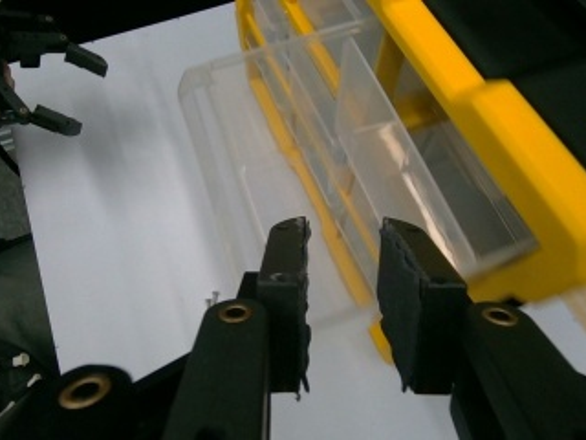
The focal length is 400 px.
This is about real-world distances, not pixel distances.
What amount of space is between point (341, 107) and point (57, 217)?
0.396m

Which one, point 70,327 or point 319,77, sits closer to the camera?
point 319,77

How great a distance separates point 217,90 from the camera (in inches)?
7.22

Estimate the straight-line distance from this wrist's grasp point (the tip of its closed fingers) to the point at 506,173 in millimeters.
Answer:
66

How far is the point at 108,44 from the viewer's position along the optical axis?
58.3cm

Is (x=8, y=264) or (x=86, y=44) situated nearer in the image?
(x=8, y=264)

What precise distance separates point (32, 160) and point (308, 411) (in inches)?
17.39

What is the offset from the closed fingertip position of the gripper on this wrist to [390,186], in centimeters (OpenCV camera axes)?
(3.5, -2.3, 7.8)

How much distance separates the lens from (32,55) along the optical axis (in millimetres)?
407

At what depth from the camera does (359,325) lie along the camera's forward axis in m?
0.408

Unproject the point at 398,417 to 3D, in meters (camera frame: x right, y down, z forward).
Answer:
(0.100, 0.186, 0.372)

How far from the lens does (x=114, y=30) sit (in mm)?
649

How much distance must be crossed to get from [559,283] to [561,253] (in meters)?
0.012

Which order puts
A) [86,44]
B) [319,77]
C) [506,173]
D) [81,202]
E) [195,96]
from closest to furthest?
[506,173] → [195,96] → [319,77] → [81,202] → [86,44]

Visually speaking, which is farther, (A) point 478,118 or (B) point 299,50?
(B) point 299,50

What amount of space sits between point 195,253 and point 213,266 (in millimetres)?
26

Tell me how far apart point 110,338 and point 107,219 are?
0.452 feet

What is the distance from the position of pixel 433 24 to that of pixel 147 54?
0.521 m

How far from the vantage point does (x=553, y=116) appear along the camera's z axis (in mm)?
129

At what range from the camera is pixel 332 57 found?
0.624ft

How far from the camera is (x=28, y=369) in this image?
0.479 metres

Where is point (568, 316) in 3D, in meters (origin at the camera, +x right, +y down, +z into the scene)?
(0.298, 0.104, 0.419)

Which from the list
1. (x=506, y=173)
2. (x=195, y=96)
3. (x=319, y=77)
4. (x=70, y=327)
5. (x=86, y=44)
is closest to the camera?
(x=506, y=173)

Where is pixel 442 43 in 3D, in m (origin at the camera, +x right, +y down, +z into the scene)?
(0.058, -0.068, 0.152)

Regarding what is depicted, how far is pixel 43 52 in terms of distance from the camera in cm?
40.8

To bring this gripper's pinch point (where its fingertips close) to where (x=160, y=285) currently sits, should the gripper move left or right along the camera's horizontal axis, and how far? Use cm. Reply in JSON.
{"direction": "left", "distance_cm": 15.5}

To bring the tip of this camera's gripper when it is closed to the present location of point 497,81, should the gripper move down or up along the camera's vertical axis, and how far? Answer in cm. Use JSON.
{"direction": "up", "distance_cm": 5.6}
